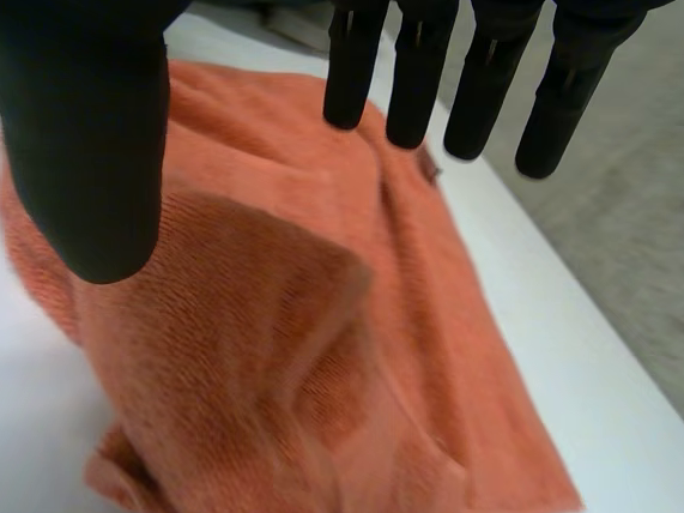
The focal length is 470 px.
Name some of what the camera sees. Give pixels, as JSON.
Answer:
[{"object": "towel", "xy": [291, 345]}]

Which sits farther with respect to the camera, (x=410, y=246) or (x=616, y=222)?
(x=616, y=222)

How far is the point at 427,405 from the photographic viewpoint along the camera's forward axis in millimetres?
292

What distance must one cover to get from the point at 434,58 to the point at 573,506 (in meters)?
0.336

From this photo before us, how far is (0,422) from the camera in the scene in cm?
17.7

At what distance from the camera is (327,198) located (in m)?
0.330

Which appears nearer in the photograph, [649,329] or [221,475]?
[221,475]

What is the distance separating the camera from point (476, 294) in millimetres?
402

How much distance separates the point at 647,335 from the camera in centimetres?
56.9

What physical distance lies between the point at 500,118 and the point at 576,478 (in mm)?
504

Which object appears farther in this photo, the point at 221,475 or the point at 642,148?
the point at 642,148

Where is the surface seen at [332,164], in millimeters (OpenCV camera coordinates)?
(-7, -69, 356)

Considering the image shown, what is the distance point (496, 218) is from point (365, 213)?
0.959ft

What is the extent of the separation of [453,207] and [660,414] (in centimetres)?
32.2

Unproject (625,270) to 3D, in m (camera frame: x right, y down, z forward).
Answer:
(0.355, 0.017, 0.583)

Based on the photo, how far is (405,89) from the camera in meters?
0.152

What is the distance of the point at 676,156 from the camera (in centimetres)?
54.2

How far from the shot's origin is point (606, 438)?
425mm
